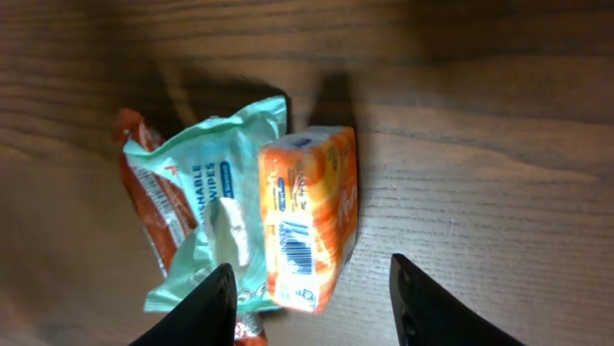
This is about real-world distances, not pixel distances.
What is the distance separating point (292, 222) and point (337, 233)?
0.82 inches

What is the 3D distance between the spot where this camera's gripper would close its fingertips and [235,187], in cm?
6.9

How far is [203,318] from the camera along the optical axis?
0.067 meters

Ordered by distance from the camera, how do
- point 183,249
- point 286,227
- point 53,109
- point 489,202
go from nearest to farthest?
point 286,227 → point 489,202 → point 183,249 → point 53,109

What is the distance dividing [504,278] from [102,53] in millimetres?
267

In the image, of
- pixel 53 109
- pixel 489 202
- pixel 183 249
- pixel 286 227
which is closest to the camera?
pixel 286 227

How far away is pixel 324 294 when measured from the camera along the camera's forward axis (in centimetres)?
12.7

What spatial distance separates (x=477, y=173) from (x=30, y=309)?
0.467 meters

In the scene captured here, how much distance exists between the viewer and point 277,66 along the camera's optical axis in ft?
0.526

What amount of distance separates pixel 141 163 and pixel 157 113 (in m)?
0.061

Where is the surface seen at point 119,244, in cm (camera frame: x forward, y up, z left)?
(25.3, -6.0, 15.1)

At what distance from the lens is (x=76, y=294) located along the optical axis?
11.92 inches

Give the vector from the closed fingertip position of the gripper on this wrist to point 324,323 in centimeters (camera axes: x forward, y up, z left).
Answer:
(10.8, -6.4, -1.4)

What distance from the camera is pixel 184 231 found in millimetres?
190

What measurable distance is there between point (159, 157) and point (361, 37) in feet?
0.356

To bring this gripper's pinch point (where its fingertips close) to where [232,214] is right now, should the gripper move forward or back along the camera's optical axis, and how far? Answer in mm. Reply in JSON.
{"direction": "forward", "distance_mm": 58}

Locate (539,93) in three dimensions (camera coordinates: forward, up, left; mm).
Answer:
(125, 32, -96)

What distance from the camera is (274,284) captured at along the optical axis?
0.431 feet

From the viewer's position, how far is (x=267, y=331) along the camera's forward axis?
8.81 inches

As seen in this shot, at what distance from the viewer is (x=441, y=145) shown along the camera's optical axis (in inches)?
5.70

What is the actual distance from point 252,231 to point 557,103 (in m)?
0.145

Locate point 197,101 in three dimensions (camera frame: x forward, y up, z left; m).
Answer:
(0.184, 0.042, 0.063)

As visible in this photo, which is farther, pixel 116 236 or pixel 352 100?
pixel 116 236

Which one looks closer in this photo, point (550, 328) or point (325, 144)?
point (325, 144)

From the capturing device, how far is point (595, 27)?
0.373 ft

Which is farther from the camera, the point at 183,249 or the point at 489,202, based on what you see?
the point at 183,249

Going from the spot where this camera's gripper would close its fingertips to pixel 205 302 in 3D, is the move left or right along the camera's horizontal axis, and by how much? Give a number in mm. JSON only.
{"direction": "left", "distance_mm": 22}
